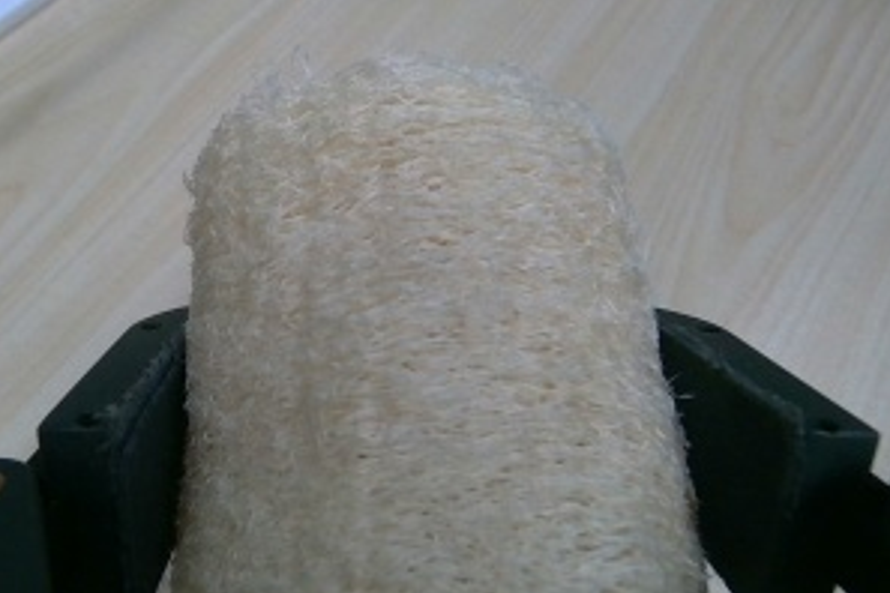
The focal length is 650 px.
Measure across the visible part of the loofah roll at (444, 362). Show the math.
Actual size ≈ 5.5 cm
Endpoints: (190, 362), (657, 362)
Size in the image = 657 - 190 = 467 px
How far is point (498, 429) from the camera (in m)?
0.062
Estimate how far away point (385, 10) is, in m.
0.211
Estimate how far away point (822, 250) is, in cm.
17.2
